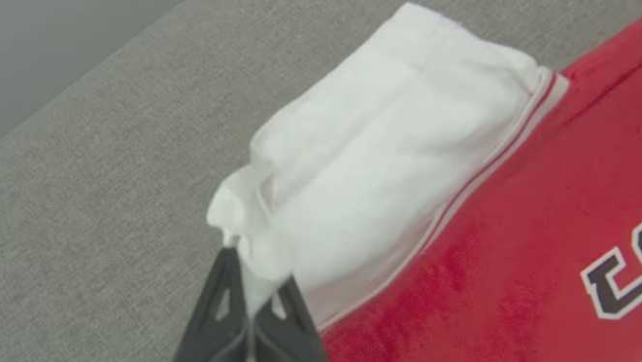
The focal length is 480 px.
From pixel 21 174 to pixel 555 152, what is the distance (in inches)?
11.09

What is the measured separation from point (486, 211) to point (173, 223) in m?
0.146

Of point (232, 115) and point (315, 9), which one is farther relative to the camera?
point (315, 9)

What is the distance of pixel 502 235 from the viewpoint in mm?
220

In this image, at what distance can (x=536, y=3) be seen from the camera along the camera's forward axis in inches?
11.22

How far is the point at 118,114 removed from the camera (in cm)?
26.9

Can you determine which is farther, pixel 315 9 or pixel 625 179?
pixel 315 9

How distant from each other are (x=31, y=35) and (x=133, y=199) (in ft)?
1.084

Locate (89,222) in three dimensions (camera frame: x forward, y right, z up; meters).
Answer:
(0.232, -0.121, -0.021)

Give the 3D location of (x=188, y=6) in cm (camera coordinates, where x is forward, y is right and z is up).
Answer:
(32.2, -9.0, 12.0)

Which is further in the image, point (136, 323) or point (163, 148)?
point (163, 148)

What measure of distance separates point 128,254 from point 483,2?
0.236 meters

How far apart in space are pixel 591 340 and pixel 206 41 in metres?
0.250

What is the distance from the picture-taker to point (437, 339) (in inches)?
7.88

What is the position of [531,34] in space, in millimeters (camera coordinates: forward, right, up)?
(275, 108, 75)

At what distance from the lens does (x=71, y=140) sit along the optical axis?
26.4 cm

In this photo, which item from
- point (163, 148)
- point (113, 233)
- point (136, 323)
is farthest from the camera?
point (163, 148)

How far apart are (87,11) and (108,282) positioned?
375mm

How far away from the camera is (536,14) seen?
11.07 inches

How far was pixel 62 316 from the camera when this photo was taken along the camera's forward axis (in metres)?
0.208

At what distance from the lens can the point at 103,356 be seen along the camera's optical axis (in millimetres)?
198

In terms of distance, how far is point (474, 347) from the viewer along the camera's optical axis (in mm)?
199

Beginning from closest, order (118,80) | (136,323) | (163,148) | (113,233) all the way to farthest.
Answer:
(136,323)
(113,233)
(163,148)
(118,80)
